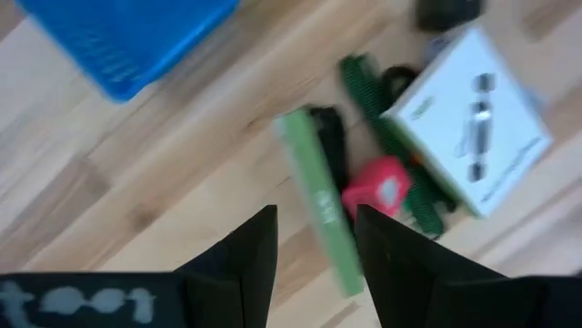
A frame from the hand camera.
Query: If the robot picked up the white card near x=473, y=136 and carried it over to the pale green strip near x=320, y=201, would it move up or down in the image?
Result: down
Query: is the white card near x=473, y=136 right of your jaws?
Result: yep
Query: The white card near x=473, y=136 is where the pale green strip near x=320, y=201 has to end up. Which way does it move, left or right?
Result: right
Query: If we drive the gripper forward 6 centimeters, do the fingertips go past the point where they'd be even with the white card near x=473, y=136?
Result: nope
